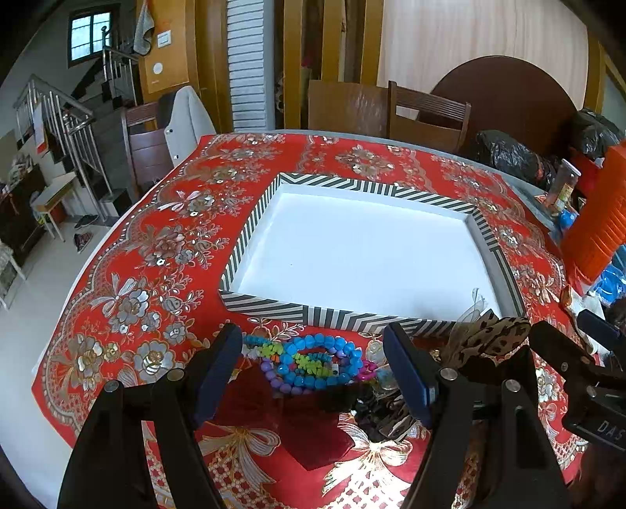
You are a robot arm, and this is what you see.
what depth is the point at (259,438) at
15.1 centimetres
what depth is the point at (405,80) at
87.0 centimetres
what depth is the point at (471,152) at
76.9 centimetres
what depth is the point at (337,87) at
84.1 centimetres
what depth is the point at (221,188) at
39.3 centimetres
